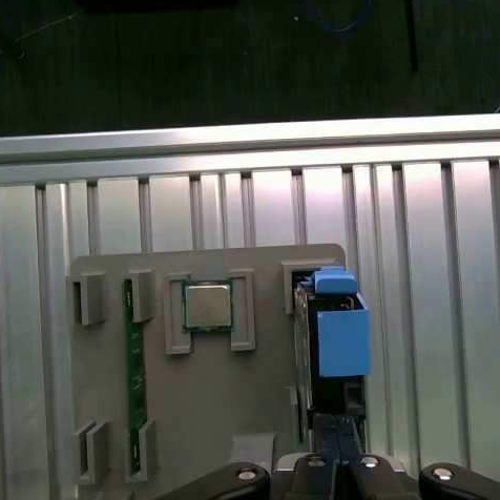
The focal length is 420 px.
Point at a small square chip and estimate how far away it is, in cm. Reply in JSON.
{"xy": [208, 307], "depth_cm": 29.8}
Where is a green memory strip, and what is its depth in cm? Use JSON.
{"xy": [133, 357], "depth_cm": 29.0}
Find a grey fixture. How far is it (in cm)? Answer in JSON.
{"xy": [232, 417], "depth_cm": 30.9}
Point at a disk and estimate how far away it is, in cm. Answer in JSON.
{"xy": [340, 329], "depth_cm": 16.3}
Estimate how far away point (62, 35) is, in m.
1.130
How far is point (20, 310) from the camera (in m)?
0.312
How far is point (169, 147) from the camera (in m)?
0.321
